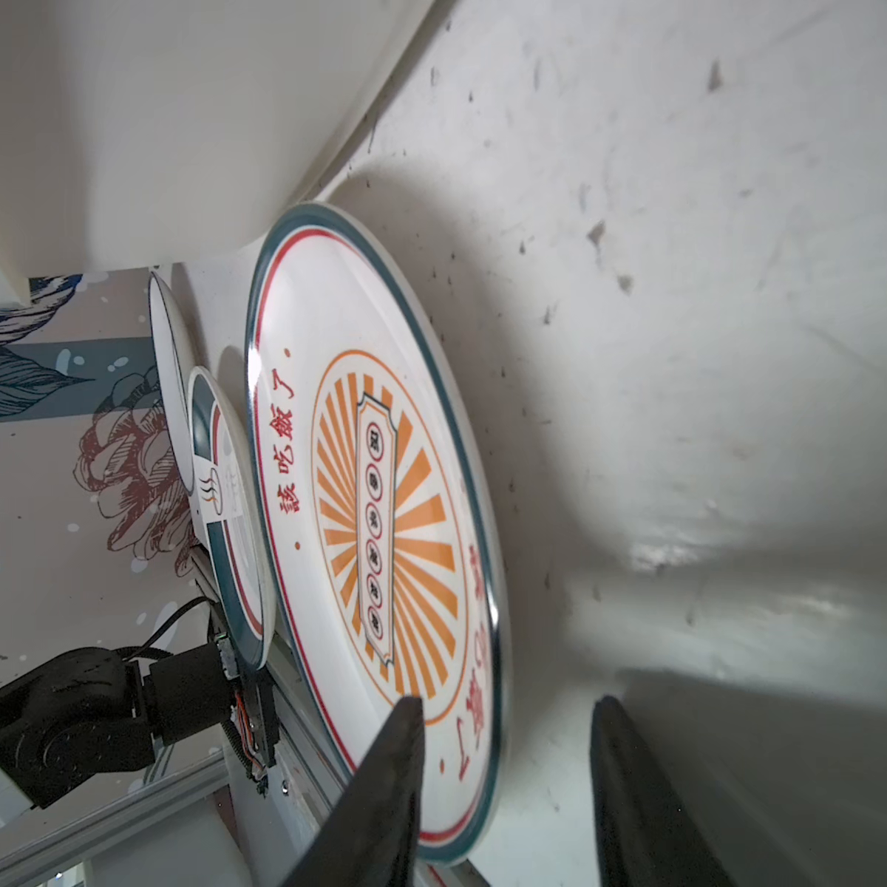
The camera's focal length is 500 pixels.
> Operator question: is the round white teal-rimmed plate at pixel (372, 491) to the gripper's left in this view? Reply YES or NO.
YES.
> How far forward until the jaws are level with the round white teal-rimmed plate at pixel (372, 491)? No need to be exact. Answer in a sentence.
In the pointing direction, the distance still to close between the jaws and the round white teal-rimmed plate at pixel (372, 491) is 73 millimeters.
